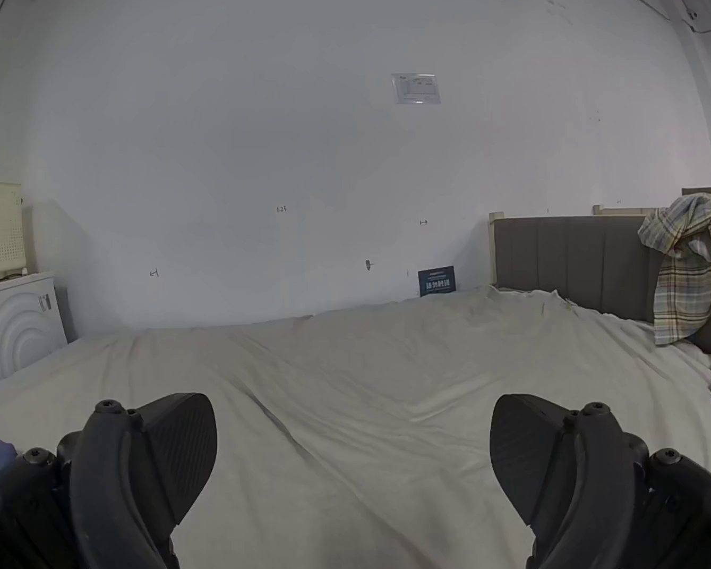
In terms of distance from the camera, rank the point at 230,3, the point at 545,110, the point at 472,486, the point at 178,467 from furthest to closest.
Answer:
the point at 545,110 → the point at 230,3 → the point at 472,486 → the point at 178,467

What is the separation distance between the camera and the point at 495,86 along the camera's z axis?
1.219 meters

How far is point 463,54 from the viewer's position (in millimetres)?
1171

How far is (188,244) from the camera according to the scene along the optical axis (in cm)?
118.0

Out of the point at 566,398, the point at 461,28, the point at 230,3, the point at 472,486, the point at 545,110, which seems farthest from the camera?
the point at 545,110

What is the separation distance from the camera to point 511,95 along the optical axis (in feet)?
4.058

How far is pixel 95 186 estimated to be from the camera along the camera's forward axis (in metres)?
1.060

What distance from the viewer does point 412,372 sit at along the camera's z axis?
661mm

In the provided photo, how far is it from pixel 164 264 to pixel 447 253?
1287 mm

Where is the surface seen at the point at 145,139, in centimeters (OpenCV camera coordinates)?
(-97.8, -64.8, 106.2)

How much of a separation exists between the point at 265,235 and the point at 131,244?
0.667 m

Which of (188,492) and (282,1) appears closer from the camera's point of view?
(188,492)

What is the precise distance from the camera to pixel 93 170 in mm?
1042

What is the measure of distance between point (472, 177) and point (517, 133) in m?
0.393

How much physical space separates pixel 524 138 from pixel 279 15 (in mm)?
1396

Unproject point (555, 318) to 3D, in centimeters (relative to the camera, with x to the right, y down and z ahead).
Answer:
(56.5, 10.7, 73.4)

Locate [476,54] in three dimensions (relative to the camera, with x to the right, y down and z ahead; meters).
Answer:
(0.640, -1.173, 1.177)

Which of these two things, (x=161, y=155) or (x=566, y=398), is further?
(x=161, y=155)

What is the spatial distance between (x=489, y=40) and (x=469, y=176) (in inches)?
33.12

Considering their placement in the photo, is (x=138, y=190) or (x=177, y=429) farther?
(x=138, y=190)

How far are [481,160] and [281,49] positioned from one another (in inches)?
42.85

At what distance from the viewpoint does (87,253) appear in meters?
1.111

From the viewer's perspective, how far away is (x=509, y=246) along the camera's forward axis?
113.1cm
